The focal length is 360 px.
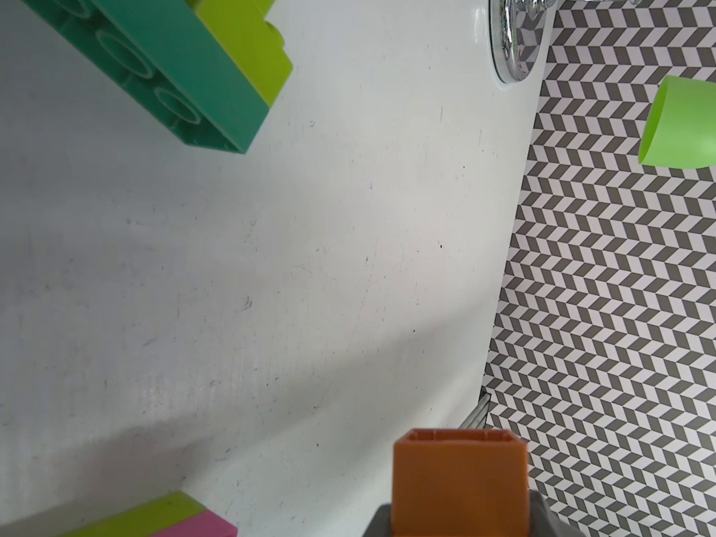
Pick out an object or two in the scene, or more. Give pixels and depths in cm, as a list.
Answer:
- lime green brick (241,23): 13.4 cm
- dark green brick (157,47): 11.8 cm

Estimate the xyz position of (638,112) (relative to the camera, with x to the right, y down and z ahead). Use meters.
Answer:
(0.440, -0.235, 0.509)

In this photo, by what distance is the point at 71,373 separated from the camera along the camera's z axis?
0.145 m

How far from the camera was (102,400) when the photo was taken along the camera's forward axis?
6.03 inches

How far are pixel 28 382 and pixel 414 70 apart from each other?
26.3 cm

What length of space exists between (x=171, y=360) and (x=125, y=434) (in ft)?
0.098

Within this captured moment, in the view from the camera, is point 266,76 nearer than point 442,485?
No

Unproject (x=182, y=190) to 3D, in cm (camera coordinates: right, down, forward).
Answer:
(-6.5, -2.7, 16.3)

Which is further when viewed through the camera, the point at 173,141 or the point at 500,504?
the point at 173,141

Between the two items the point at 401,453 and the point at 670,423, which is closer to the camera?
the point at 401,453

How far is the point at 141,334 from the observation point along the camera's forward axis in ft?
0.525

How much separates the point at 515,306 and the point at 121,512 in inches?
24.55

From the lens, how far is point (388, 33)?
9.69 inches

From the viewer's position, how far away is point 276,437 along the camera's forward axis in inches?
9.04

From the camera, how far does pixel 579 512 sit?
1.928ft

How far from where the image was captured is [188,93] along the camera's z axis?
0.411ft

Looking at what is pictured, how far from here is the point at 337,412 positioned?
28.0 centimetres

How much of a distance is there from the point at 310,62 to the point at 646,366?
64.5cm
